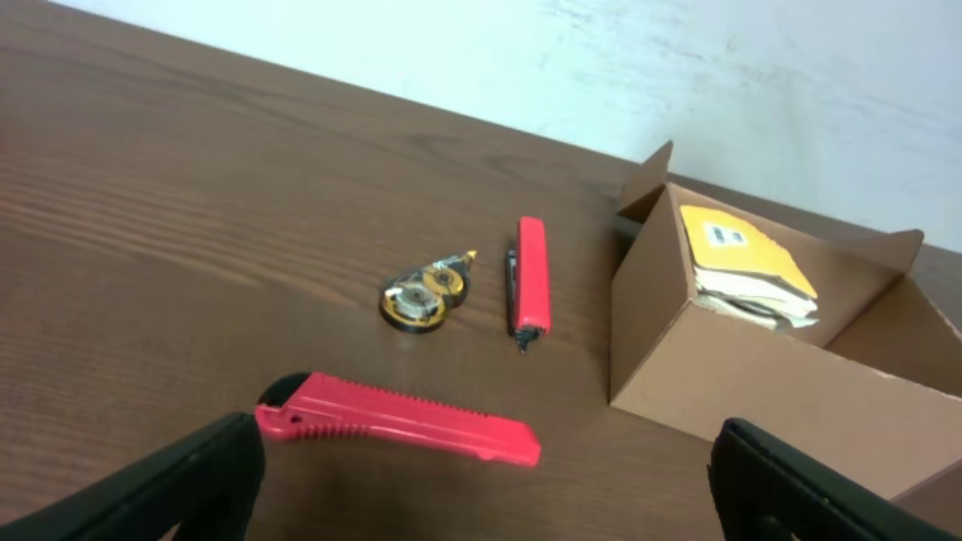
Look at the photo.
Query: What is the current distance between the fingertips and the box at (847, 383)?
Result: 24.2 cm
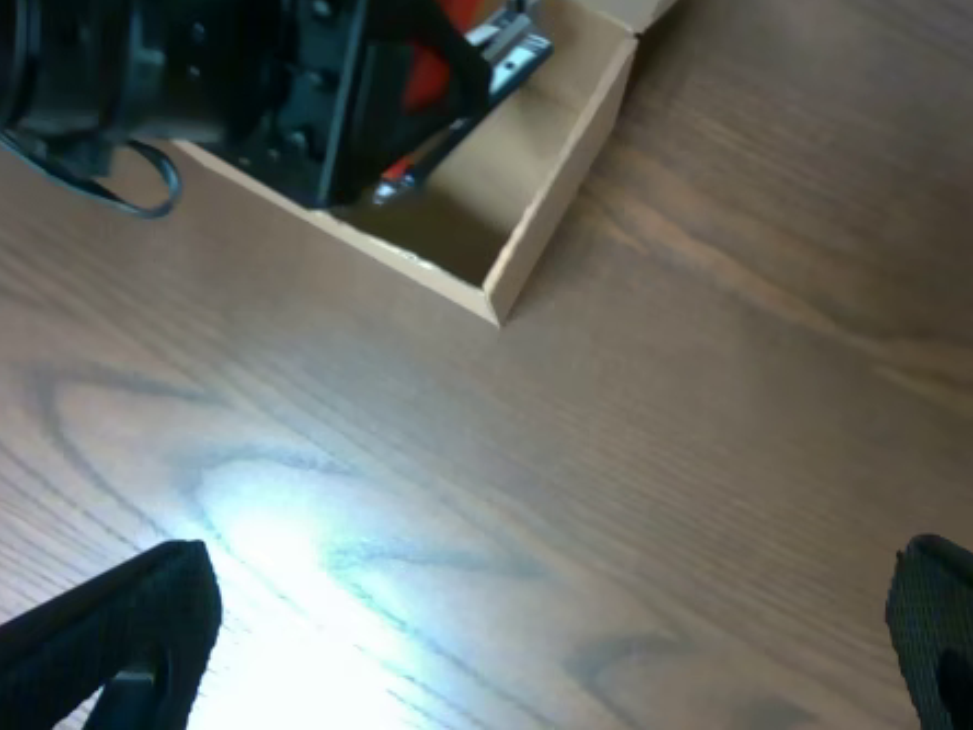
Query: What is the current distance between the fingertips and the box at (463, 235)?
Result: 31.9 cm
